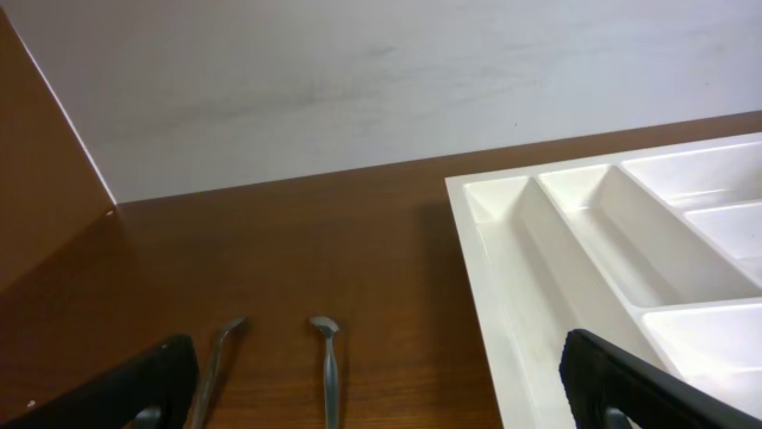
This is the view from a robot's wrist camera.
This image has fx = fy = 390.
Input: Is the gripper going to be short of the thin metal utensil at (326, 325) even after moving 10 cm in the direction it points? (Y/N)
Output: Y
Input: Must the jaws be moved left so they line up with the thin metal utensil at (326, 325)? (Y/N)
Output: Y
